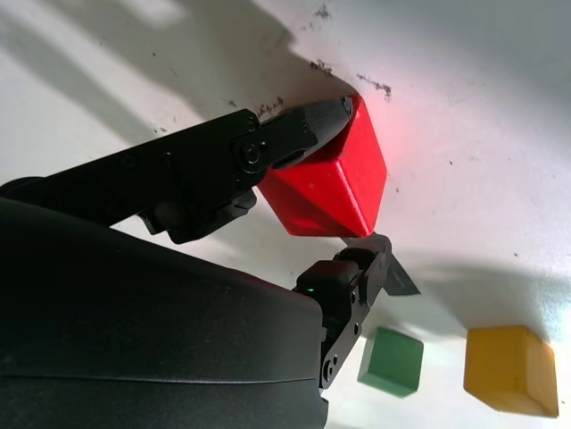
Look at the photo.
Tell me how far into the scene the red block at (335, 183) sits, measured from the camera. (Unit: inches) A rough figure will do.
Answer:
Approximately 5 in
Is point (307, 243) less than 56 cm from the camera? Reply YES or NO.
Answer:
YES
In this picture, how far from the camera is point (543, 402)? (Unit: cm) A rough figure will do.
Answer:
Approximately 25 cm
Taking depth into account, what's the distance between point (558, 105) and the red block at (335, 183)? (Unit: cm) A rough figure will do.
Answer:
Approximately 9 cm
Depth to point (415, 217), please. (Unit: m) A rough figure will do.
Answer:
Approximately 0.21 m
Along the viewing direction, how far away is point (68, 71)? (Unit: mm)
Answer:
Approximately 207 mm
